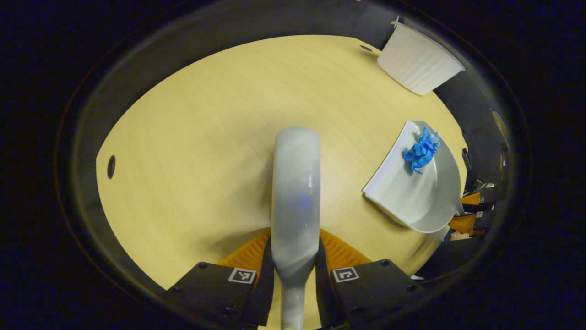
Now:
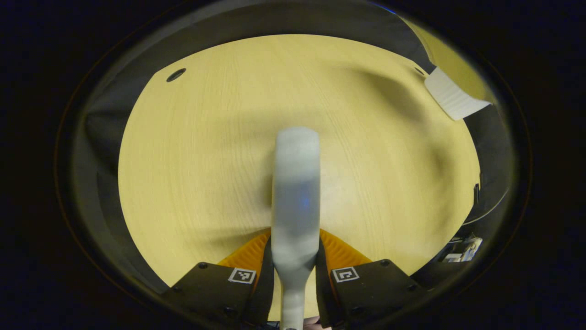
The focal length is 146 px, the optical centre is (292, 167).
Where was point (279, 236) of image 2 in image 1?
moved
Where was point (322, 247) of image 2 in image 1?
on the gripper
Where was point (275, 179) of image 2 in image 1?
moved
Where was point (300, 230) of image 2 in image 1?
moved
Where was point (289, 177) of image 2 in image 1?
moved
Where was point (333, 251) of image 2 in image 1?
on the gripper
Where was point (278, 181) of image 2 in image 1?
moved
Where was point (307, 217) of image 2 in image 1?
moved
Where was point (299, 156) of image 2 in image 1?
moved
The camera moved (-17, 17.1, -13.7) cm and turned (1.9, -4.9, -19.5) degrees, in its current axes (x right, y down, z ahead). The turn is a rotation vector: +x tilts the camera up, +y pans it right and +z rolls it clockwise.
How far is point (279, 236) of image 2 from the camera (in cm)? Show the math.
Match in image 1: it moved, so can't triangulate
Depth ~ 9.8 cm
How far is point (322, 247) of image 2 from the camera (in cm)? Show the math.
Match in image 1: it moves with the camera, so can't triangulate
Depth ~ 9.8 cm
